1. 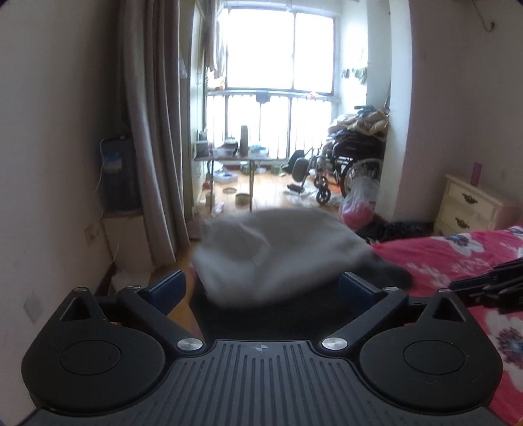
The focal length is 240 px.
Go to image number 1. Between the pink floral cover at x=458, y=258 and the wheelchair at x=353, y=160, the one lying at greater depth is the wheelchair.
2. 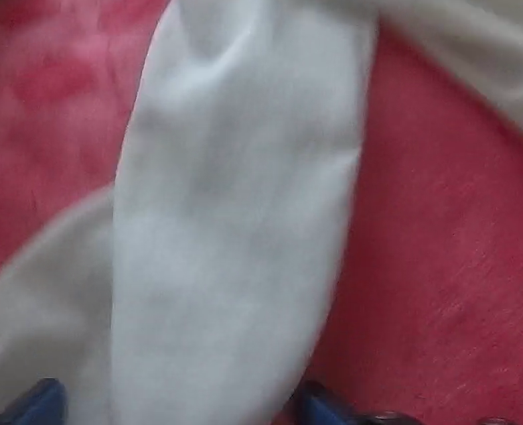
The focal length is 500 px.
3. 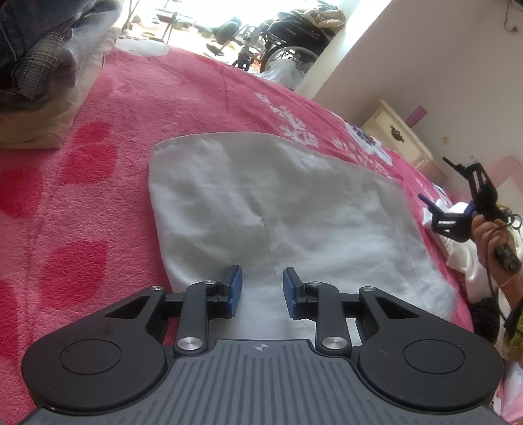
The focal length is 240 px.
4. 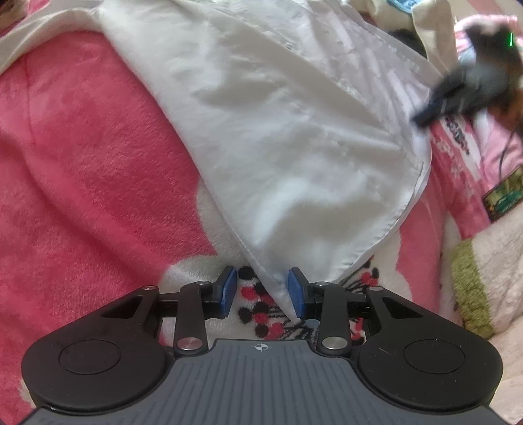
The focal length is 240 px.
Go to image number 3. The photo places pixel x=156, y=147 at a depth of eighteen centimetres.
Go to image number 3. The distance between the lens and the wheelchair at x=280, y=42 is one hundred forty-six centimetres.
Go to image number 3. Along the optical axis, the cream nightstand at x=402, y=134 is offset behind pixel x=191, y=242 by one hundred three centimetres.
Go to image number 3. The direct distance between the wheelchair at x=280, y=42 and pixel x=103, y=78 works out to one hundred seventy centimetres.
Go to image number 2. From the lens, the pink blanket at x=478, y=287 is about eighteen centimetres away.
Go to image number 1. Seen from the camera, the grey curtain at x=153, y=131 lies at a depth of one hundred five centimetres.
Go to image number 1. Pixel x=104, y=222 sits one hundred two centimetres from the camera.
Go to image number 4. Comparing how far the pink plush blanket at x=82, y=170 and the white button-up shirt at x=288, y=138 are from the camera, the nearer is the pink plush blanket.
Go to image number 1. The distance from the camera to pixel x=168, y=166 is one hundred seventeen centimetres.
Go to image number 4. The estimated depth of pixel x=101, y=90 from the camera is fourteen centimetres.
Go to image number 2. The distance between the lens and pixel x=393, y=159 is twenty centimetres.
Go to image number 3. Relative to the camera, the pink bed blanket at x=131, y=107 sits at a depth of twenty centimetres.
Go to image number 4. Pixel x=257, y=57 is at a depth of nineteen centimetres.
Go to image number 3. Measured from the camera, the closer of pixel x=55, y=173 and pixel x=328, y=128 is pixel x=55, y=173.
